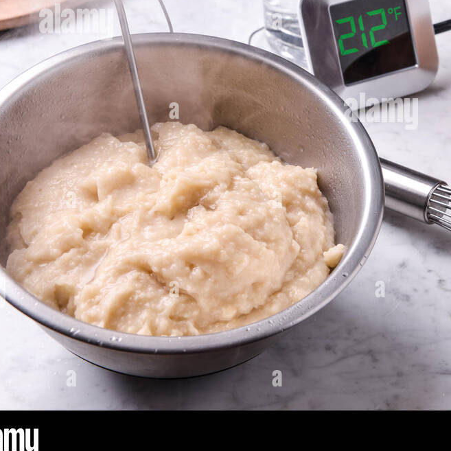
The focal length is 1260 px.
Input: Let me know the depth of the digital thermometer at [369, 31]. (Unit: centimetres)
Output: Close to 78.9 centimetres.
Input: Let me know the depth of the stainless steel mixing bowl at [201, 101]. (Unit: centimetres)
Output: Close to 72.2 centimetres.
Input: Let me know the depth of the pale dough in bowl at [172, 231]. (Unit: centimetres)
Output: Close to 63.9 centimetres.
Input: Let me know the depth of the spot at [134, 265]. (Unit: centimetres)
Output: Close to 61.7 centimetres.
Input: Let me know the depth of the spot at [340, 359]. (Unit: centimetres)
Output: Close to 65.5 centimetres.
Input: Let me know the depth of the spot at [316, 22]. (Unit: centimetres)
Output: Close to 77.4 centimetres.
